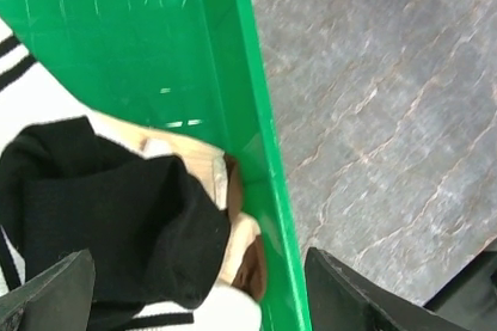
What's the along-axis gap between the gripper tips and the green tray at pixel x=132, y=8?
26.2 cm
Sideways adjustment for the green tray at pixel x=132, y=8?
left 5.3 cm
